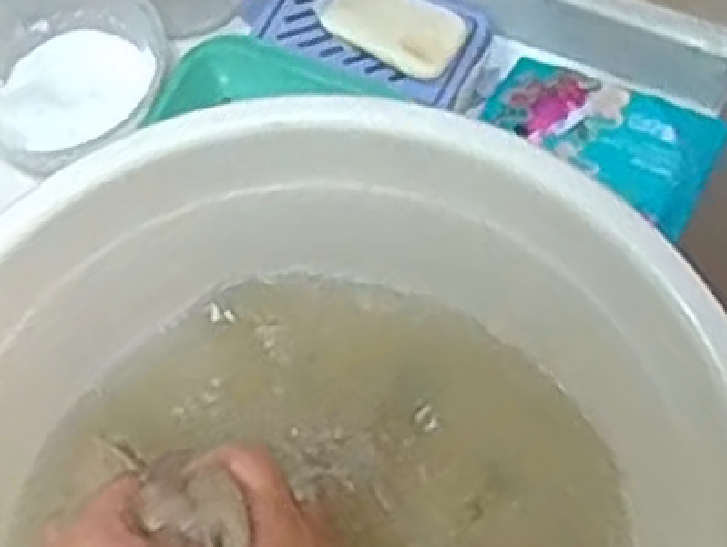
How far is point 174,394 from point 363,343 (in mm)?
93

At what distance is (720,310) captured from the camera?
481mm

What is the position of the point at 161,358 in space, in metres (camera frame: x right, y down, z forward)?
(-0.099, 0.041, 0.596)

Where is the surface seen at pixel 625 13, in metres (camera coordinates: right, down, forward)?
(0.136, -0.135, 0.632)

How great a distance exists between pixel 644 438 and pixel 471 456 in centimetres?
8.1

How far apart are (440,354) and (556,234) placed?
96 millimetres

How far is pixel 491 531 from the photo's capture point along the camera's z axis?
55.1 cm

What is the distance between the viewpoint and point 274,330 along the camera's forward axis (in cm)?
58.6

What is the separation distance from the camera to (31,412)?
57.7cm

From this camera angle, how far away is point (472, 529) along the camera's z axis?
55.1 cm

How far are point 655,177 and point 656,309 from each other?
0.138 metres

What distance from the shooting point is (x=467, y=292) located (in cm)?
58.0

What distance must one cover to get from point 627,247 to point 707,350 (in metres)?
0.051

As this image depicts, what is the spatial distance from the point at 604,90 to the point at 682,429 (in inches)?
8.52

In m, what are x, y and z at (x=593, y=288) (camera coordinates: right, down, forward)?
(0.097, 0.006, 0.523)

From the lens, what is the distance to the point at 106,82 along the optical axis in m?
0.666

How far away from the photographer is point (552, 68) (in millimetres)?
666

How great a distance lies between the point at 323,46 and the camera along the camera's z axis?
26.07 inches
